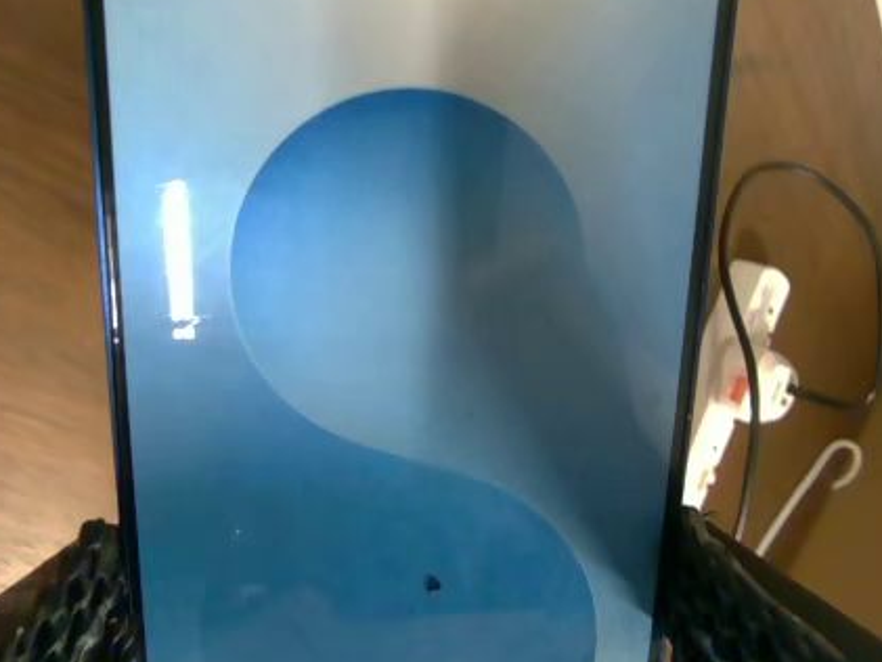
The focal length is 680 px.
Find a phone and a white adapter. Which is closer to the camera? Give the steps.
Phone: at (409, 120), depth ≈ 8.1 cm
White adapter: at (757, 279), depth ≈ 47.4 cm
Compare the depths: 8.1 < 47.4
Closer: phone
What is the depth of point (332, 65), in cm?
7.9
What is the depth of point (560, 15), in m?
0.081
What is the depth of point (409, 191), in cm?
8.3
